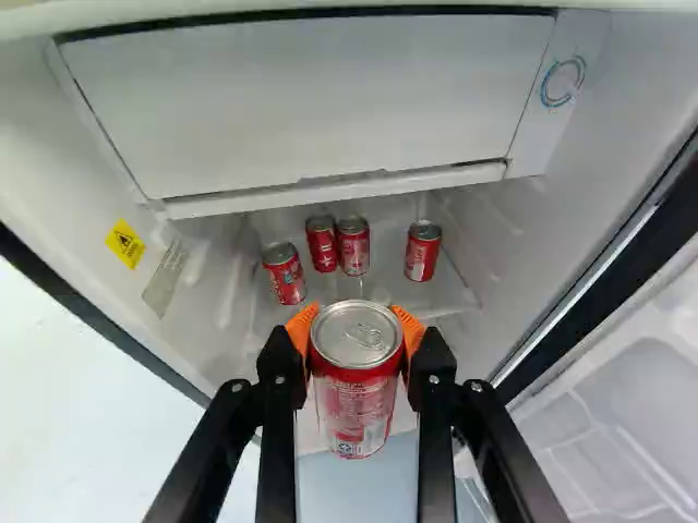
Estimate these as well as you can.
1. If the lens is focused on the red drink can located at [321, 236], should I tell the photographer to turn the focus nearer or farther to sharpen the silver lid located at [357, 332]?
nearer
2. Trimming the image from the bottom edge upward, which of the silver lid located at [357, 332] or the red drink can located at [321, 236] stays visible longer?
the red drink can
3. In the OpenGL convention, where the camera looks down the negative z axis, which object has the more negative z value, the red drink can located at [321, 236] or the silver lid located at [357, 332]?
the red drink can
